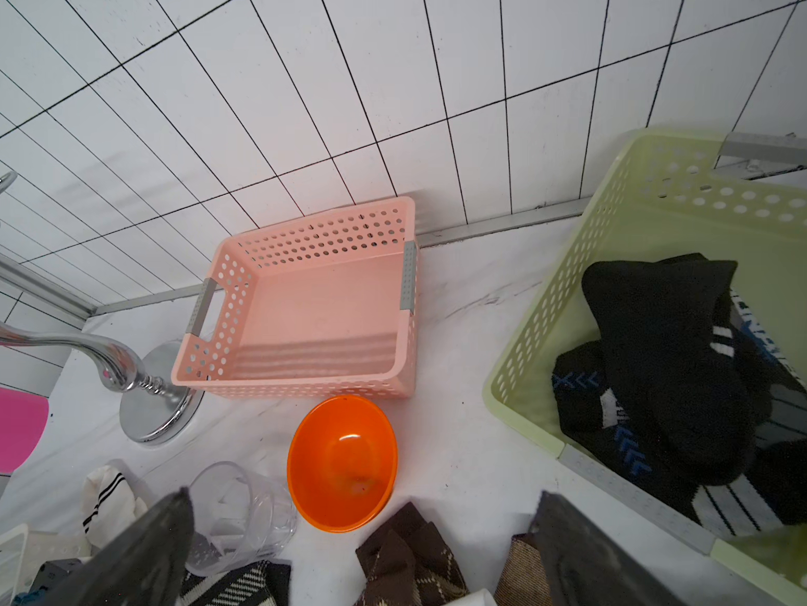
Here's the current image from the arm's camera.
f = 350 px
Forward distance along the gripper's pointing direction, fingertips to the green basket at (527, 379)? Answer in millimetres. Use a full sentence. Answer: Only counting the approach direction, the green basket at (527, 379) is forward of the fingertip plane by 214 millimetres.
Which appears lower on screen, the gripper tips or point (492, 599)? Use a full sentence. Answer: In the picture, point (492, 599) appears lower than the gripper tips.
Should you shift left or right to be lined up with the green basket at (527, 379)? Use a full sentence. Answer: With respect to the fingers, the green basket at (527, 379) is located on the right.
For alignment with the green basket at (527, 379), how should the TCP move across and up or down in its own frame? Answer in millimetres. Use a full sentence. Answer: The alignment correction needed for the green basket at (527, 379) in gripper coordinates is 155 millimetres to the right and 117 millimetres down.
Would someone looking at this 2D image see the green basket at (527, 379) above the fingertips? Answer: Yes.
